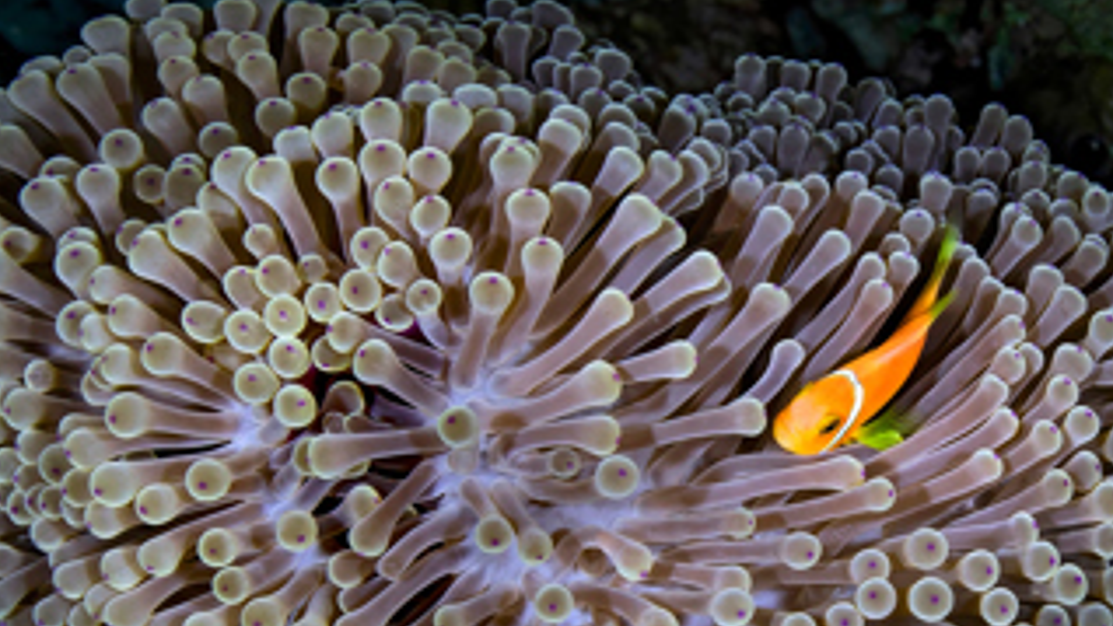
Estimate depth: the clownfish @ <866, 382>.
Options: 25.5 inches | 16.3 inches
16.3 inches
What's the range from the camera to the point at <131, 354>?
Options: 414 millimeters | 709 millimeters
414 millimeters
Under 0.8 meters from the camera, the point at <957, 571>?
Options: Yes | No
Yes
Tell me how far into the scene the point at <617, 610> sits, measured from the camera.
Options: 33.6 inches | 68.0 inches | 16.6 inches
16.6 inches
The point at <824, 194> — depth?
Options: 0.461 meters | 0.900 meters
0.461 meters
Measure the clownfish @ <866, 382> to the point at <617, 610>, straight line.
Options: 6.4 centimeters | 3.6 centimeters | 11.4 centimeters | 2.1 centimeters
11.4 centimeters
